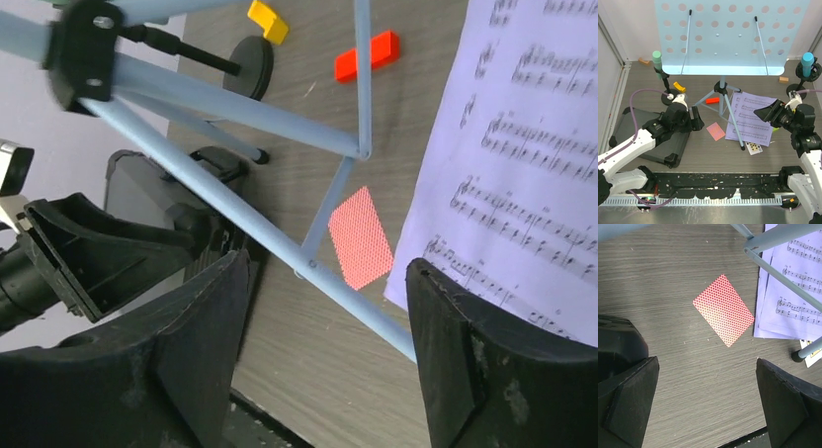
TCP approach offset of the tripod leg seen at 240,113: 14.6 centimetres
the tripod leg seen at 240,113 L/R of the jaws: left
